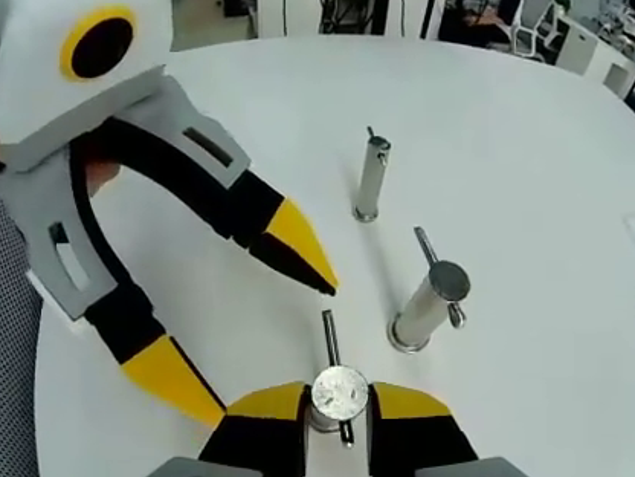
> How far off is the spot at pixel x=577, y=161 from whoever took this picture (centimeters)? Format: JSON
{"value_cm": 30.6}
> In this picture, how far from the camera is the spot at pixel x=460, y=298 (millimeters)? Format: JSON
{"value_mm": 119}
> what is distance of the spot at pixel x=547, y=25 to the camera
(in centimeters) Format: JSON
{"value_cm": 216.2}
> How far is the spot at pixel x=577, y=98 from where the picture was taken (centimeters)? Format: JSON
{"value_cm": 45.3}
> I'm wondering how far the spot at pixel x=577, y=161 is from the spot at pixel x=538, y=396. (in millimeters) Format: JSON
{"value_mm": 317}
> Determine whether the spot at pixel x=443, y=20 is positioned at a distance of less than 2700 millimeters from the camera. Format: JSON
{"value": true}
